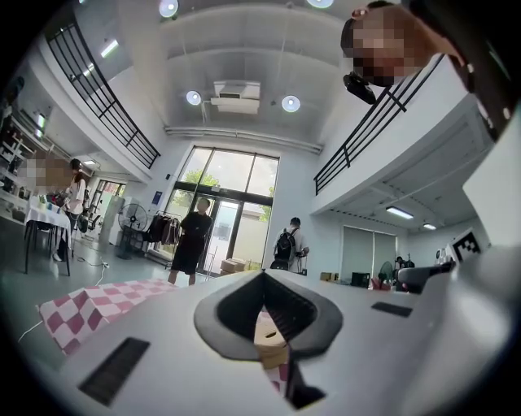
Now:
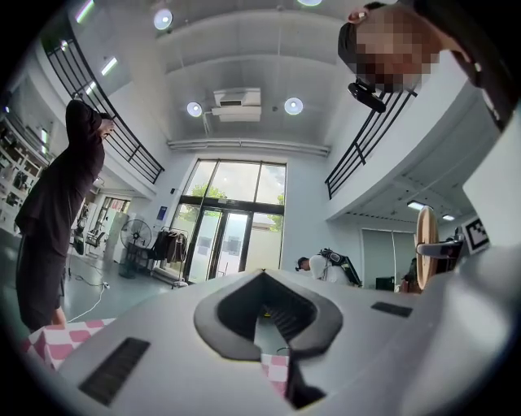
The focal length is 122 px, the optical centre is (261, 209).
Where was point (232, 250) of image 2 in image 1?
[222, 235]
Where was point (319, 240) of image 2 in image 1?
[302, 232]
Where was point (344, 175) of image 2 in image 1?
[331, 175]
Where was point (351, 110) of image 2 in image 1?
[346, 114]
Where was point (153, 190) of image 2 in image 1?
[149, 175]
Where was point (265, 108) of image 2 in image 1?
[264, 101]
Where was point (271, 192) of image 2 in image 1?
[262, 183]
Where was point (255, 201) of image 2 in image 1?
[246, 191]
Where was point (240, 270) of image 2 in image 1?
[228, 255]
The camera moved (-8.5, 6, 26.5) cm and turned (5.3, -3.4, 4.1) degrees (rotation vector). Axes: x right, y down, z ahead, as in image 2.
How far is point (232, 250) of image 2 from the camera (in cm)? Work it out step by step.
Same point in image 1: (222, 235)
Lens distortion: small
Corrected for the turn = (222, 235) rotated by (-5.3, 3.4, -4.1) degrees = (231, 249)
Parallax in x = 231 − 232 = -1 px, too small to triangulate
Depth by eye ≈ 319.5 cm
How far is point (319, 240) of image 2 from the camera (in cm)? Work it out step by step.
Same point in image 1: (302, 232)
Lens distortion: small
Corrected for the turn = (302, 232) rotated by (-5.3, 3.4, -4.1) degrees = (313, 241)
Parallax in x = 313 − 319 = -6 px, too small to triangulate
Depth by eye ≈ 296.2 cm
